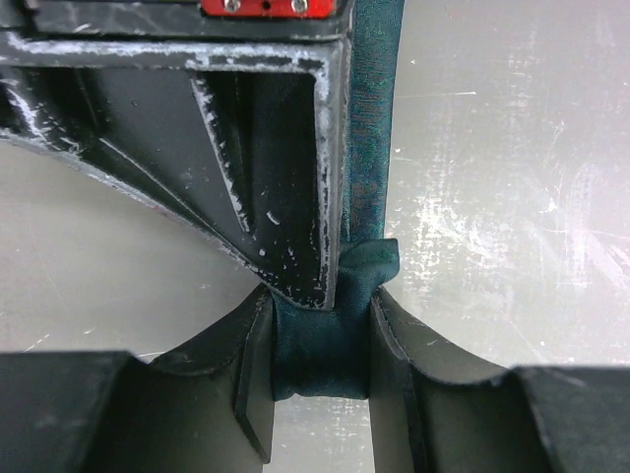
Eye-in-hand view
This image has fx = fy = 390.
Please tell me the depth of the spot at (535, 141) as seen from the camera. Give it in m. -> 0.143 m.
What distance separates the spot at (294, 445) from the camera? Give it in m. -> About 0.162 m.
Which is nearer to us in this shot, the strip at (372, 129) or the spot at (177, 159)? -> Looks like the spot at (177, 159).
